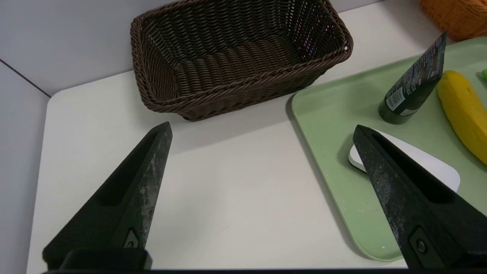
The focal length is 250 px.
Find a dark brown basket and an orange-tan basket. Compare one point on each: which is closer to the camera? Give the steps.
Dark brown basket: at (227, 53), depth ≈ 45.8 cm
Orange-tan basket: at (459, 15), depth ≈ 40.3 cm
Comparison: 40.3 < 45.8
Answer: orange-tan basket
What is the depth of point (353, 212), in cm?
32.0
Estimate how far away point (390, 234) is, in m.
0.304
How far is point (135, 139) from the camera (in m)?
0.408
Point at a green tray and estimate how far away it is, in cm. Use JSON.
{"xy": [333, 105], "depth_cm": 39.8}
